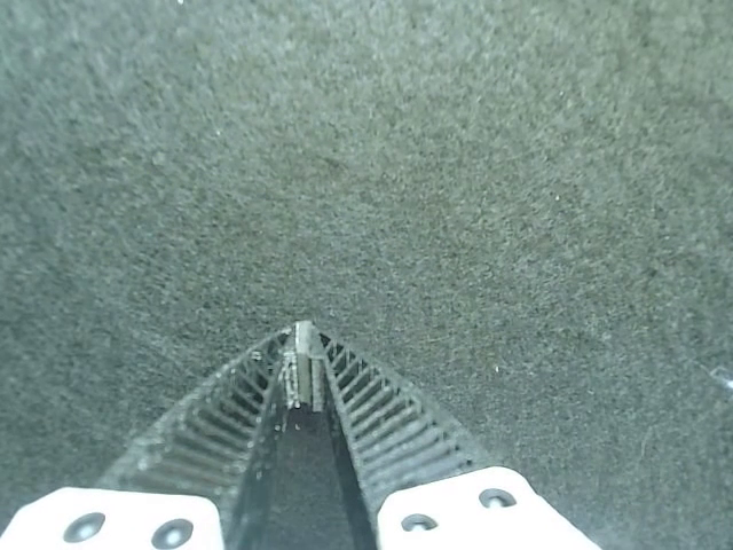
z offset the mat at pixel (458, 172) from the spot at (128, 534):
7.0 cm
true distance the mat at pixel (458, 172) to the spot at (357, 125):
3.0 cm
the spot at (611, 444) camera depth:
14.1 cm
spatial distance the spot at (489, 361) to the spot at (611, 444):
4.0 cm
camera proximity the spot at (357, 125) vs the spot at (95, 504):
The spot at (95, 504)
